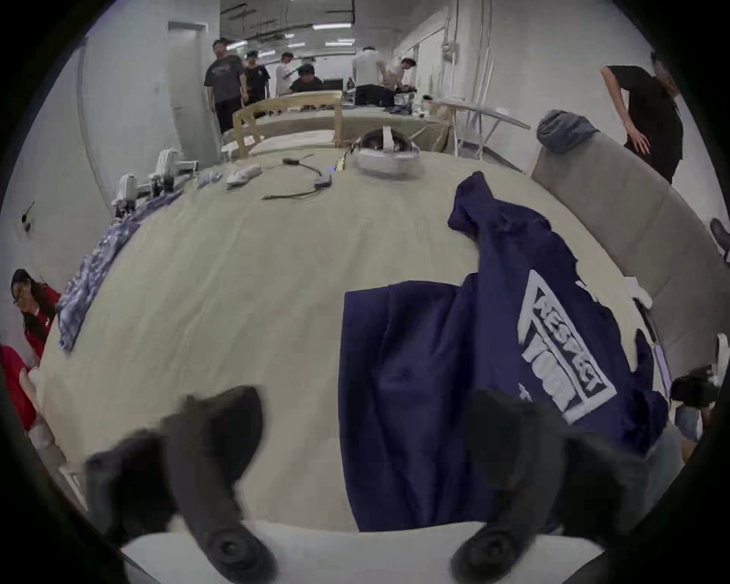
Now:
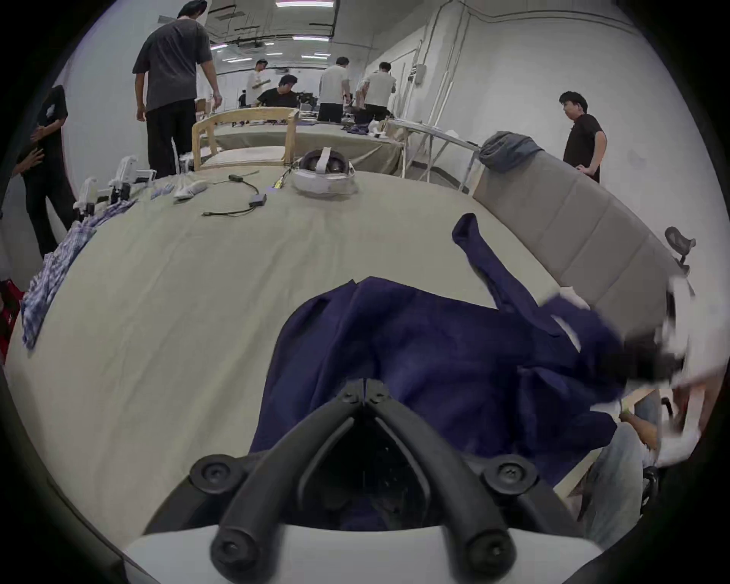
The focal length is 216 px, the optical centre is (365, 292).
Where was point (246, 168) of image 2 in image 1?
[298, 152]
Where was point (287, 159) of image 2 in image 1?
[337, 142]
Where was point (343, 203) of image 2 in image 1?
[415, 183]
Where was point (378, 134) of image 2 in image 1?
[422, 113]
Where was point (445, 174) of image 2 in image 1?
[493, 154]
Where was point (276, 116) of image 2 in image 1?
[317, 102]
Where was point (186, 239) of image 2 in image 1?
[249, 223]
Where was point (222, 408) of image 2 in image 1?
[322, 415]
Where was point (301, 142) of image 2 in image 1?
[345, 126]
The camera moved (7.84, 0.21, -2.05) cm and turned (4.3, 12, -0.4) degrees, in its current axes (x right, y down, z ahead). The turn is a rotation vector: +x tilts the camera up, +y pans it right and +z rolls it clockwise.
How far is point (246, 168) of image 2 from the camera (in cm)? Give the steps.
In image 1: (298, 152)
Lens distortion: too large to triangulate
Estimated depth ~ 68.6 cm
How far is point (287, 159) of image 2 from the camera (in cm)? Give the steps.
In image 1: (337, 142)
Lens distortion: too large to triangulate
Estimated depth ~ 92.0 cm
